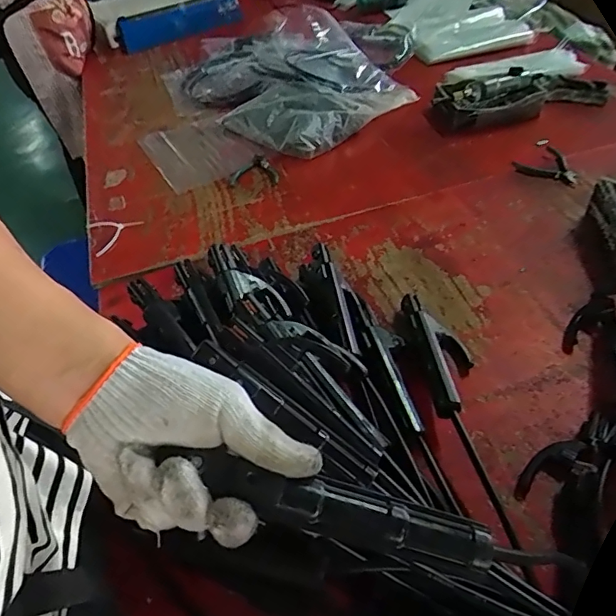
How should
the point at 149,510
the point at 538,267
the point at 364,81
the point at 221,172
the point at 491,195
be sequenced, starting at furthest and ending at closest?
the point at 364,81
the point at 221,172
the point at 491,195
the point at 538,267
the point at 149,510

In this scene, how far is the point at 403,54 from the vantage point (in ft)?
4.366

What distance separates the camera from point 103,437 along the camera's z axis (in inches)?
11.03

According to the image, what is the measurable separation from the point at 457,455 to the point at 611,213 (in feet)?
1.475

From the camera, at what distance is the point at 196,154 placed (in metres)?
1.067

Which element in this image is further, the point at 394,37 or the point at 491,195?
the point at 394,37

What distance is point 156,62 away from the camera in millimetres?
1439

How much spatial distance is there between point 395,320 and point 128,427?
0.468 metres

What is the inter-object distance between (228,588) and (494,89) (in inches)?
40.82

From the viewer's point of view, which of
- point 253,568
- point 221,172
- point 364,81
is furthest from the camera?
point 364,81

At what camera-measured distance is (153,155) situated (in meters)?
1.087

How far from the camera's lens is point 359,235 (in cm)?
83.9

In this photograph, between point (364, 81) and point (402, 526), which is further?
point (364, 81)

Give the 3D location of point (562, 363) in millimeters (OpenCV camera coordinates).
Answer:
(318, 69, 617)

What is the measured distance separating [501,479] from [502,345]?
18.7cm

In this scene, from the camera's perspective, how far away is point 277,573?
17.30 inches

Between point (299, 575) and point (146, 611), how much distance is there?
6.56 inches

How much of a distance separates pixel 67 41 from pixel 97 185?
0.624 metres

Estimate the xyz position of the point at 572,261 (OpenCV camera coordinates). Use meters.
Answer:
(0.389, -0.068, 0.726)

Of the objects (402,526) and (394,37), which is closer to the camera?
(402,526)

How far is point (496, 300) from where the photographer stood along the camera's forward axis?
0.712m

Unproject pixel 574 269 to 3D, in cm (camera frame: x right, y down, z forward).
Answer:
(38.5, -5.5, 71.1)

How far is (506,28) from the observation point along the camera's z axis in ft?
4.622
